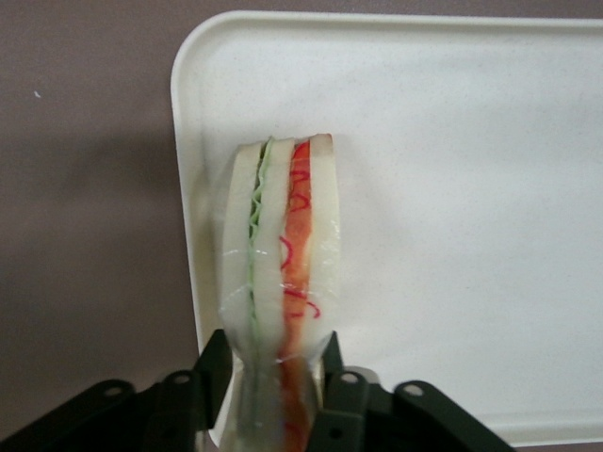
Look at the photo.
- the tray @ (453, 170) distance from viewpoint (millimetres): 201
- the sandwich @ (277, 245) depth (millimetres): 136
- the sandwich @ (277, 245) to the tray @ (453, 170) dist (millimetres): 119
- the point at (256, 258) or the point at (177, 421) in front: point at (177, 421)
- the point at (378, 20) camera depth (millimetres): 170
